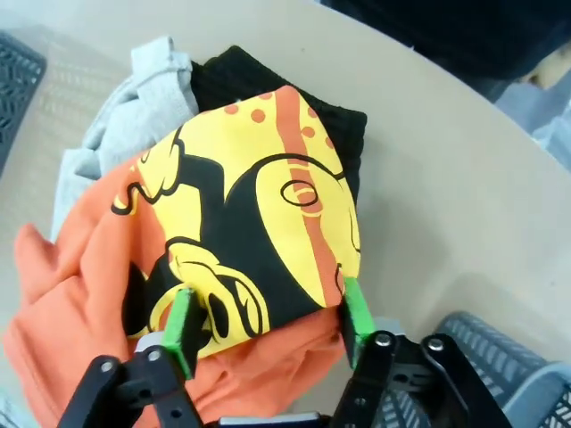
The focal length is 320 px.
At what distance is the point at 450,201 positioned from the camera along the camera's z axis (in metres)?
0.227

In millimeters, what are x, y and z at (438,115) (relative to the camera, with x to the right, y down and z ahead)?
(117, -82, 223)

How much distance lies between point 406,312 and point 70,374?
0.235 m

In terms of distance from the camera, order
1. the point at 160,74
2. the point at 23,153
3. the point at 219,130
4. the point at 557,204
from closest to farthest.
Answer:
the point at 219,130 → the point at 160,74 → the point at 557,204 → the point at 23,153

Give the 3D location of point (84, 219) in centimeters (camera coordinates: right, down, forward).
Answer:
(-10.9, -0.1, 15.2)

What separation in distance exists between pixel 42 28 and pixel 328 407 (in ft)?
1.680

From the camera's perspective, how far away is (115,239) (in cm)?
13.8

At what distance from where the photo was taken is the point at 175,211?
13.9 centimetres

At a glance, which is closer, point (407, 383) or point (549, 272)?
point (407, 383)

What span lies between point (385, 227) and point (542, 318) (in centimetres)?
18.2

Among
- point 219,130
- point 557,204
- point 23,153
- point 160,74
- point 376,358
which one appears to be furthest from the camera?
point 23,153

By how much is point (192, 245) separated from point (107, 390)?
73 millimetres

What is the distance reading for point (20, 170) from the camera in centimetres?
26.6

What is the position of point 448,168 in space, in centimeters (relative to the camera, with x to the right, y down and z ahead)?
(12.3, -4.1, 22.5)

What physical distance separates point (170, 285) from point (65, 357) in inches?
3.20

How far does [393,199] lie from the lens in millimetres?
231

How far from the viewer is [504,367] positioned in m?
0.131

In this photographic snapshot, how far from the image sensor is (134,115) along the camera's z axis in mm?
165

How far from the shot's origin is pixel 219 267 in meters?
0.130

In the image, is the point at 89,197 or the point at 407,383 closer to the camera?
the point at 407,383

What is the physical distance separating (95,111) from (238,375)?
258 millimetres

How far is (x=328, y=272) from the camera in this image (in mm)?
115
